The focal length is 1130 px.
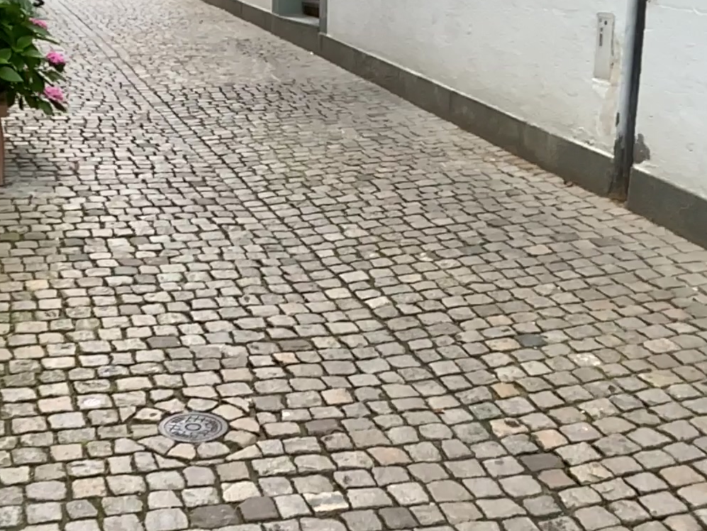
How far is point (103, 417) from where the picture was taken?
3.09m

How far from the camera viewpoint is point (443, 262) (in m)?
4.43

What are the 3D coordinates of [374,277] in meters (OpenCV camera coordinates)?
(0.08, 0.05, 4.26)

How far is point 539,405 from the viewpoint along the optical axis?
329cm

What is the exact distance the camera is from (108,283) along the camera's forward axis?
4.09m

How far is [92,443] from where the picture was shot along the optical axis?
294 centimetres

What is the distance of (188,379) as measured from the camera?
3.36m

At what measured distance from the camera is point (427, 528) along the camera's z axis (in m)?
2.68

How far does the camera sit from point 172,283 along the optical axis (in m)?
4.13

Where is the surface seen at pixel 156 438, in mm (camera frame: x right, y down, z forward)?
(-526, 461, 3001)

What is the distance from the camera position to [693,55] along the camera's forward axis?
455 centimetres

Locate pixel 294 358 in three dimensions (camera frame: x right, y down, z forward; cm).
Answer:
(-19, 29, 356)
